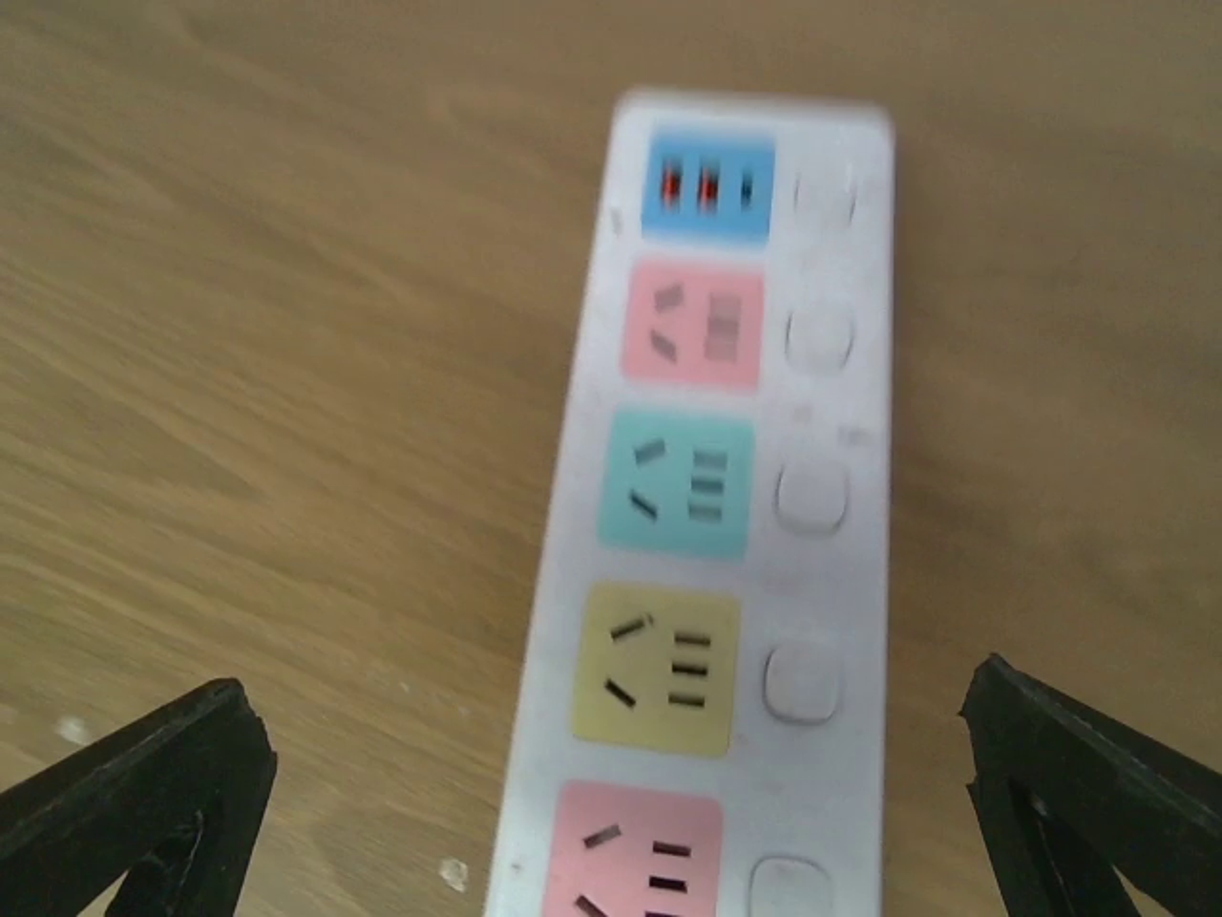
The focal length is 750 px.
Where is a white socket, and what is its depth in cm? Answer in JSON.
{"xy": [841, 574], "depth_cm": 17.1}
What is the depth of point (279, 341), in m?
0.233
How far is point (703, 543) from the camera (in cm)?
17.3
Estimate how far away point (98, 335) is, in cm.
23.6
